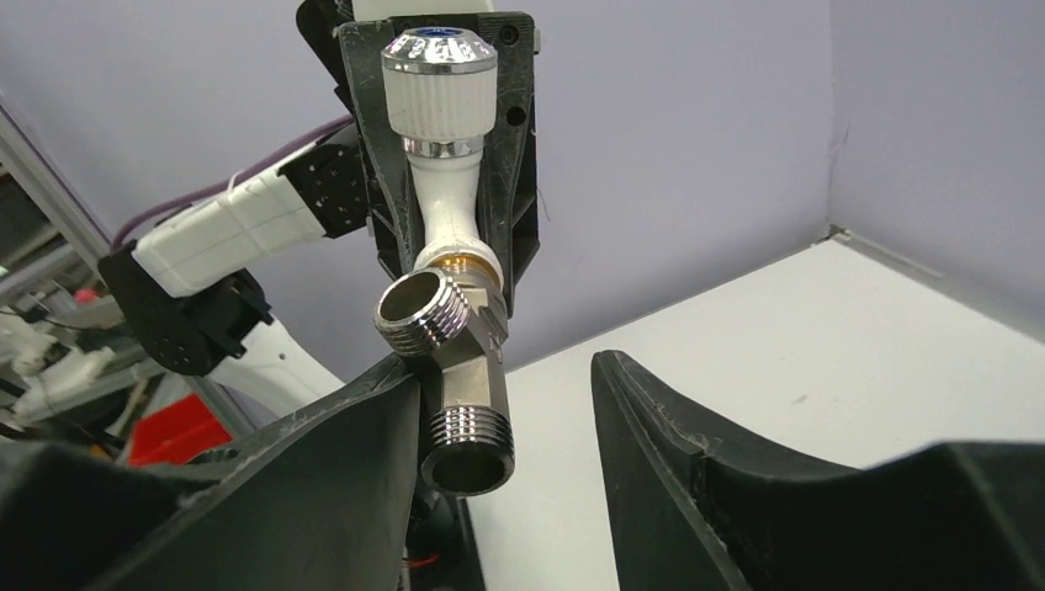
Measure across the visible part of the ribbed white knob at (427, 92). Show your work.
Actual span ≈ 3.6 cm
Opposite edges: (386, 92), (496, 92)
Span in the image = 496 − 386 = 110 px
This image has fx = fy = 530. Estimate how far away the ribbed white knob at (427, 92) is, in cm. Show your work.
Distance from the camera = focal length × actual span ÷ span in the image = 530 × 3.6 ÷ 110 = 17.3 cm
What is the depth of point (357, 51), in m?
0.206
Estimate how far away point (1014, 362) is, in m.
0.590
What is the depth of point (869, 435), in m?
0.573
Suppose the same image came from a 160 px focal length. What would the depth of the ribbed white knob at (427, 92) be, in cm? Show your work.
Distance from the camera = focal length × actual span ÷ span in the image = 160 × 3.6 ÷ 110 = 5.2 cm
